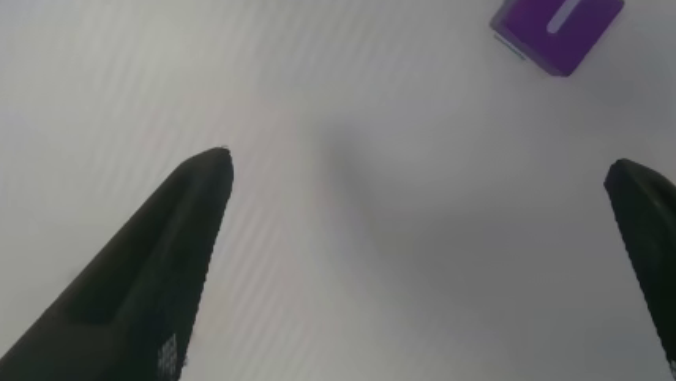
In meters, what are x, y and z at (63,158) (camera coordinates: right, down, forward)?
(-0.092, -0.011, 0.180)

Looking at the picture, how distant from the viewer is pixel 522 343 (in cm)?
19.5

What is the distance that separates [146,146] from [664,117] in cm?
18.2

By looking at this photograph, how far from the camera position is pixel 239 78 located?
0.173m

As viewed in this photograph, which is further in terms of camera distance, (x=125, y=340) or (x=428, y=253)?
(x=428, y=253)

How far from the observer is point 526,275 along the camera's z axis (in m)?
0.188

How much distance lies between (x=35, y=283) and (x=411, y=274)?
13.5 cm

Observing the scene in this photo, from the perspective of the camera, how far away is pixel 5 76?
0.174m

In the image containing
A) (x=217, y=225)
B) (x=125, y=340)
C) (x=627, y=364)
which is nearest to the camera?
(x=125, y=340)

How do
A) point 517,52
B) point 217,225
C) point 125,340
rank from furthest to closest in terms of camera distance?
point 517,52 → point 217,225 → point 125,340

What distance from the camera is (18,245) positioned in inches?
7.38

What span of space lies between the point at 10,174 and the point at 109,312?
0.404ft

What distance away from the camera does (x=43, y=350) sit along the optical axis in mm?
79

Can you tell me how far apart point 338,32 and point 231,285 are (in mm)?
97

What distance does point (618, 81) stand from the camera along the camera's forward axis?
0.172 m

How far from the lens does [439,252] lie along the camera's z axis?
0.187 meters

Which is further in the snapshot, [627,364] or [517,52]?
[627,364]

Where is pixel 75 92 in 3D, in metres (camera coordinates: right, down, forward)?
(-0.086, -0.032, 0.175)

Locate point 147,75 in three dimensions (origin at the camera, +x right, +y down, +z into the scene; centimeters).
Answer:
(-6.2, -3.8, 17.3)

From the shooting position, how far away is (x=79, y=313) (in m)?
0.085

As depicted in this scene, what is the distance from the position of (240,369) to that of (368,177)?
0.088 meters

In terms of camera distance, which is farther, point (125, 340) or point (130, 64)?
point (130, 64)

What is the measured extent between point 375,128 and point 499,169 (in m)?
0.047
